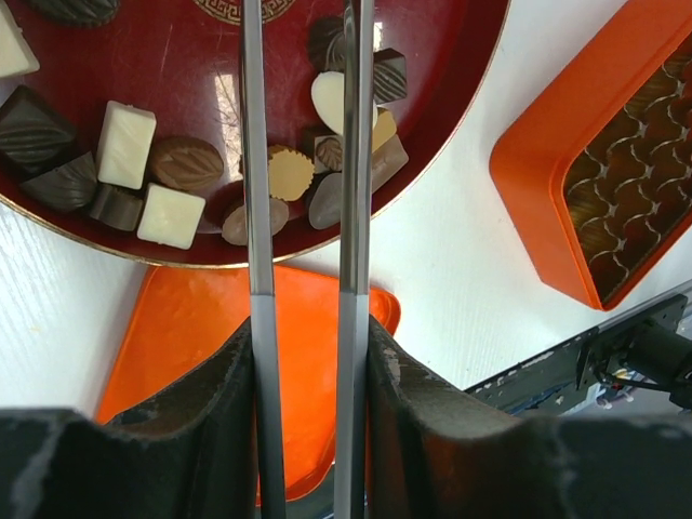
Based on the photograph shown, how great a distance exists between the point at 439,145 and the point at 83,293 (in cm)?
21.5

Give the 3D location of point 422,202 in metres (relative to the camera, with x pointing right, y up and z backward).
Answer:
(0.053, 0.040, -0.331)

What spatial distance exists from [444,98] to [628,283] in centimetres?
23.3

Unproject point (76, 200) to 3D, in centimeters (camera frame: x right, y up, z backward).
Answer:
(-11.3, 2.5, -18.8)

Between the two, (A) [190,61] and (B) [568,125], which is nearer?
(A) [190,61]

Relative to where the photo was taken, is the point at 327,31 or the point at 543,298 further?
the point at 543,298

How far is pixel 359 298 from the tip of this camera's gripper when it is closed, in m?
0.04

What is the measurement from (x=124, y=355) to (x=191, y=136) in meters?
0.13

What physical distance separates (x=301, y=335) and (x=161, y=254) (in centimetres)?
12.3

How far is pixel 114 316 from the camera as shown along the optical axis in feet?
0.80

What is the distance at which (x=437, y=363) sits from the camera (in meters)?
0.42

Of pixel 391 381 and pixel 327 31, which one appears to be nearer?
pixel 391 381

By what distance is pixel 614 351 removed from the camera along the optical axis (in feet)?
1.87

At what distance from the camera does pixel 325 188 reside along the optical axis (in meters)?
0.26

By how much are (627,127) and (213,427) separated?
42.1cm

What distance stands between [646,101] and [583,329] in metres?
0.25

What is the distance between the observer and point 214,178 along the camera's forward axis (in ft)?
0.74

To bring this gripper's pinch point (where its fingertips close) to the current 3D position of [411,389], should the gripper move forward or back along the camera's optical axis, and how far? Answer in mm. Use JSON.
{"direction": "back", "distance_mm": 61}

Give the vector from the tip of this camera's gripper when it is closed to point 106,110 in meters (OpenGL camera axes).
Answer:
(-0.095, 0.085, -0.051)

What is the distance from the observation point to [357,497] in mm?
107

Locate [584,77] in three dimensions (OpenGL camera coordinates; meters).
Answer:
(0.165, 0.127, -0.334)

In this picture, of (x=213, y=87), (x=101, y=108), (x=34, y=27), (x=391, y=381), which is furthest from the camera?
(x=213, y=87)

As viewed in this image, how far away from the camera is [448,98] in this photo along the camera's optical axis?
0.29 metres

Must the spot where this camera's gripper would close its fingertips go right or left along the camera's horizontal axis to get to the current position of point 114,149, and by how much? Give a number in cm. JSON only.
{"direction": "left", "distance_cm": 9.0}

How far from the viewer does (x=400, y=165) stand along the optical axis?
28.3cm

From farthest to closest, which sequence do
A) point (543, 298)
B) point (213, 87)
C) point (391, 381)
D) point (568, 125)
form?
point (543, 298)
point (568, 125)
point (213, 87)
point (391, 381)

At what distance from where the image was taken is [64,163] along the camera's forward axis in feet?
0.63
